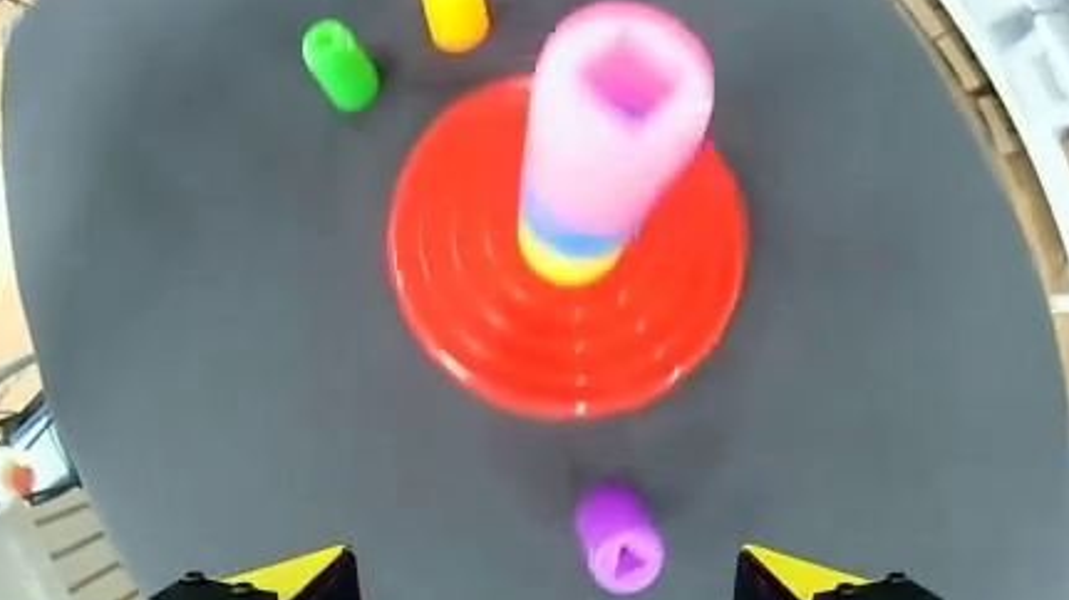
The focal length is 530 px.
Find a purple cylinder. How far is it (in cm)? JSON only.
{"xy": [621, 539], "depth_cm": 20.0}
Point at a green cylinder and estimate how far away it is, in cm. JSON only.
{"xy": [338, 65], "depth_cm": 19.8}
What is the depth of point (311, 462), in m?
0.246
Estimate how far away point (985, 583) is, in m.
0.263
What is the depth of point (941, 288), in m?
0.253
